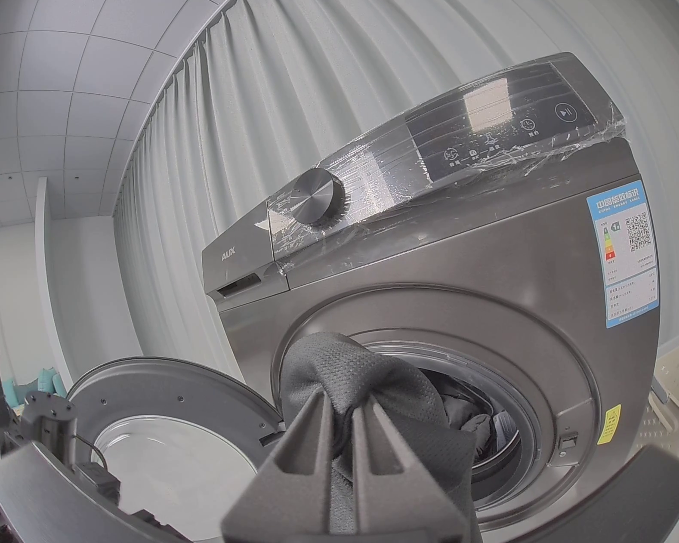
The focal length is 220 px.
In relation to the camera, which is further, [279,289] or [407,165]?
[279,289]

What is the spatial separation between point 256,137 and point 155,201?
4.703 feet

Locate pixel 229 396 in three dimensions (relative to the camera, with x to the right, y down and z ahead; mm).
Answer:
(-162, 185, 284)

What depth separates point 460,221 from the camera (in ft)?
0.542

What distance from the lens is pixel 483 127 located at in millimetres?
139

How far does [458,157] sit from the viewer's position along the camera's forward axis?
152mm

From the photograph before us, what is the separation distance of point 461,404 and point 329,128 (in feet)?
3.101

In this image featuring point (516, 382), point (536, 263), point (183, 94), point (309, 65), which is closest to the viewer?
point (536, 263)

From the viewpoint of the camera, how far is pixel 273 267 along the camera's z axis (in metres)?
0.271

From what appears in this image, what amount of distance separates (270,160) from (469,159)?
96.6cm

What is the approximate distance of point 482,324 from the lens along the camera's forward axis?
0.578 ft

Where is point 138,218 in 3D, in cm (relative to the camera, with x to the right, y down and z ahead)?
(-227.6, -59.7, 196.3)

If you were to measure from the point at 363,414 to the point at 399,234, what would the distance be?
0.504ft

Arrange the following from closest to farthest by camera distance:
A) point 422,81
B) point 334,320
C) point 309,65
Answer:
point 334,320 < point 422,81 < point 309,65

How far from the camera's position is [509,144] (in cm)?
12.9

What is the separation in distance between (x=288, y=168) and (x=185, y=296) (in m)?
1.249

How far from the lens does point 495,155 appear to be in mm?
136

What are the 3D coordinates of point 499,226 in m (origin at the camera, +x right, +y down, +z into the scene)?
(0.126, -0.035, 0.151)

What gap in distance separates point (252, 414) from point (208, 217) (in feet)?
3.838

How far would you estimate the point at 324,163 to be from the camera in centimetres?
22.6

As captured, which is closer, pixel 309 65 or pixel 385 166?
pixel 385 166

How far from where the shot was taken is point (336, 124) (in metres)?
0.736

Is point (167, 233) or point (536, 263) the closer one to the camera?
point (536, 263)
